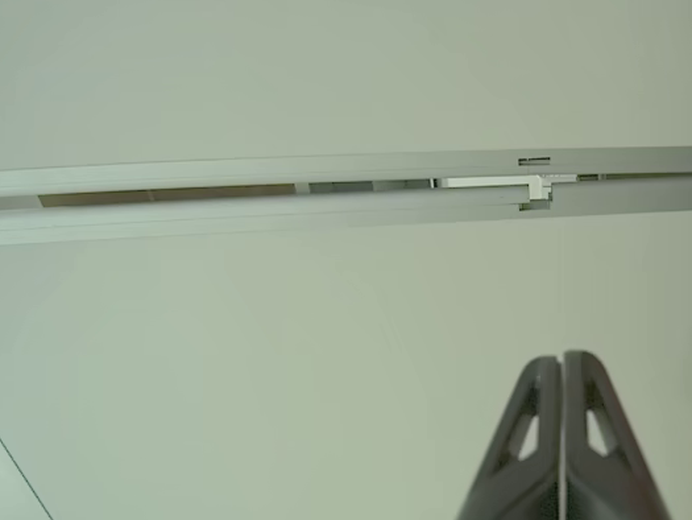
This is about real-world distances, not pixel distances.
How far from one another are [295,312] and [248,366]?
10.6 centimetres

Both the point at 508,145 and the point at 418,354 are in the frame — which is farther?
the point at 418,354

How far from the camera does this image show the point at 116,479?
3.406ft

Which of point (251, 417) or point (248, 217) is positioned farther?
point (251, 417)

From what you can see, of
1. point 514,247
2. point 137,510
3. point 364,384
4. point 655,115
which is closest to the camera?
point 655,115

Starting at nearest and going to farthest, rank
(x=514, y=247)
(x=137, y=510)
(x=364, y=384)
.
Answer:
(x=514, y=247) → (x=364, y=384) → (x=137, y=510)

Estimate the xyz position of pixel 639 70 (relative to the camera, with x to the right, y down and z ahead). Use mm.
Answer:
(298, -200, 642)

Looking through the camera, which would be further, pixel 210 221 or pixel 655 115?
pixel 210 221

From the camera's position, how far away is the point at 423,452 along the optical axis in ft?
3.08

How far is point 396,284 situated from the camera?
0.82 meters

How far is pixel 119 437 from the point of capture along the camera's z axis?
990mm

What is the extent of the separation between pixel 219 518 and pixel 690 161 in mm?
848

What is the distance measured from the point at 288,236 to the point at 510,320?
0.28m

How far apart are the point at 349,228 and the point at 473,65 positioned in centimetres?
23.3

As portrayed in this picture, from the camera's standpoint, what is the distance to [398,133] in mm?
736

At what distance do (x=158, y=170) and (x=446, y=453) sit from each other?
20.40 inches

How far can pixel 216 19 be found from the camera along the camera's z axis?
71.6 cm

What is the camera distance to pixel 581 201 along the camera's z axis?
2.345 ft

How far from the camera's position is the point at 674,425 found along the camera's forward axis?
2.775ft

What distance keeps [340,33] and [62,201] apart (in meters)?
0.36

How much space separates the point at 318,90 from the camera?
2.399ft

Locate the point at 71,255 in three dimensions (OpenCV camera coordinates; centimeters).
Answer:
(-30.0, -0.1, 85.7)

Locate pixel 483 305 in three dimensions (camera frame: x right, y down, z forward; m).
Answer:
(0.167, 0.056, 0.808)
